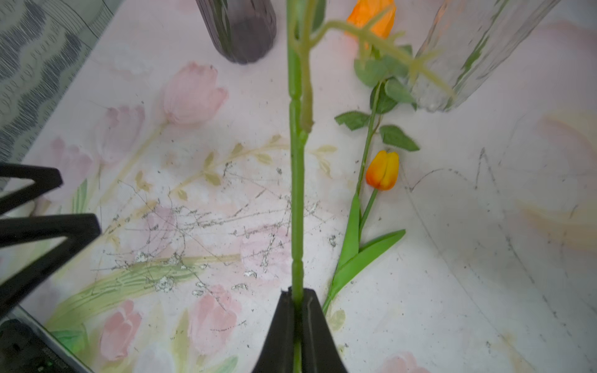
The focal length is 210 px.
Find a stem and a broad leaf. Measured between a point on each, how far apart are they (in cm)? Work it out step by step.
Stem: pixel (374, 195), depth ≈ 24.5 cm
Broad leaf: pixel (395, 137), depth ≈ 25.7 cm
Difference in the image plane ≈ 7.1 cm
Depth difference = 25.7 − 24.5 = 1.2 cm
Distance = √(difference in the image plane² + depth difference²) = √(7.1² + 1.2²) = 7.2 cm
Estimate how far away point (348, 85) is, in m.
0.301
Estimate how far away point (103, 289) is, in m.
0.289
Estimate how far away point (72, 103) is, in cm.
37.2
